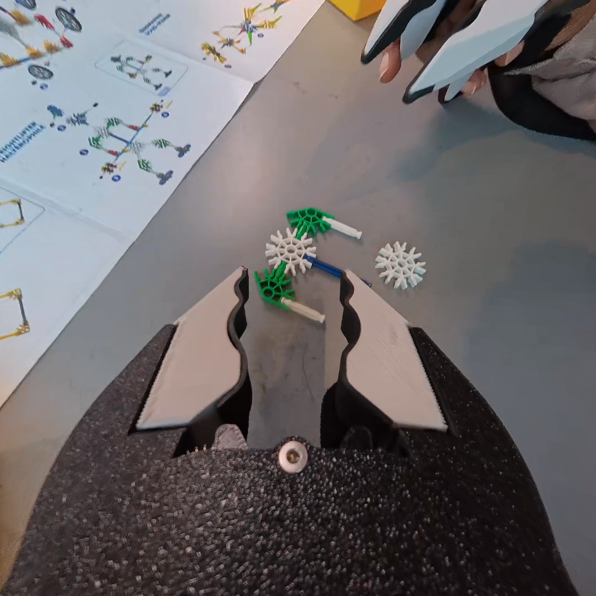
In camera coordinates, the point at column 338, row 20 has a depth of 11 inches.
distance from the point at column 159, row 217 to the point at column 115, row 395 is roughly 6 inches
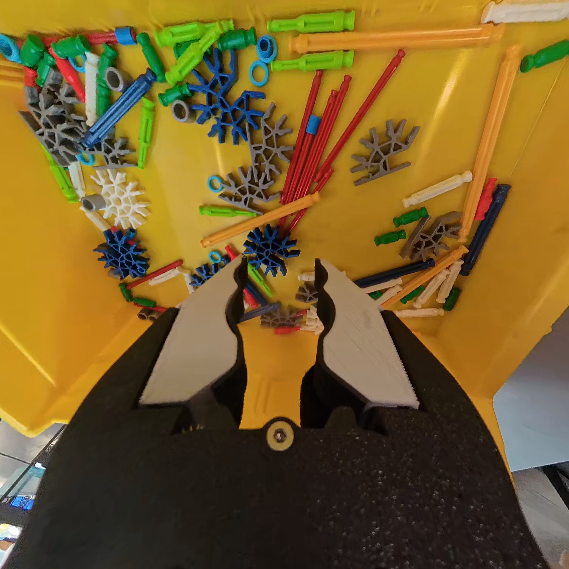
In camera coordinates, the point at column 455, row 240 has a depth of 6 inches.
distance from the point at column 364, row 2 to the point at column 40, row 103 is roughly 6 inches
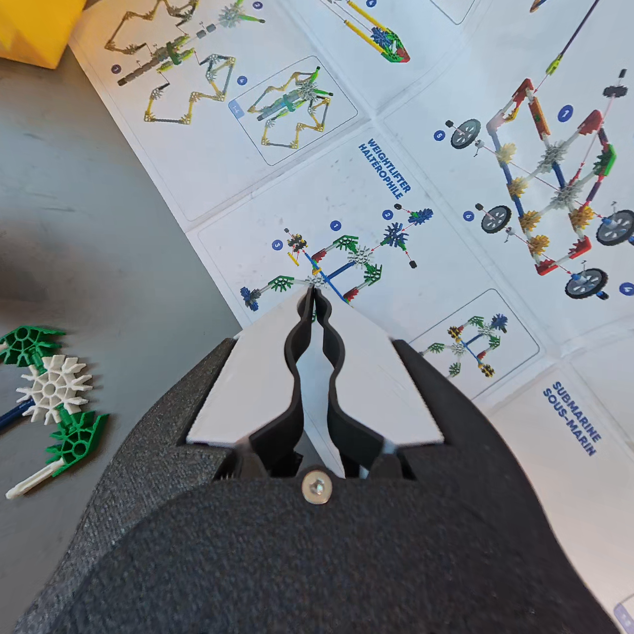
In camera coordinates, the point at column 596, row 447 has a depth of 6 inches.
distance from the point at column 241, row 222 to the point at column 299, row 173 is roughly 2 inches
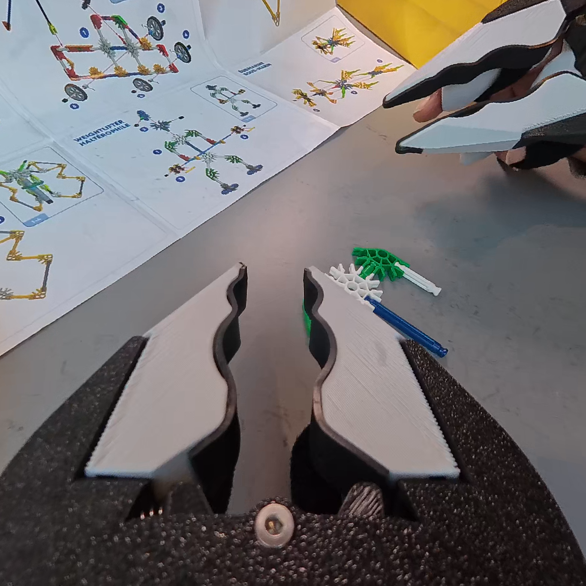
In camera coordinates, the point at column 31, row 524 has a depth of 2 inches.
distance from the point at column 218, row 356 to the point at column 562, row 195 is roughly 14 inches
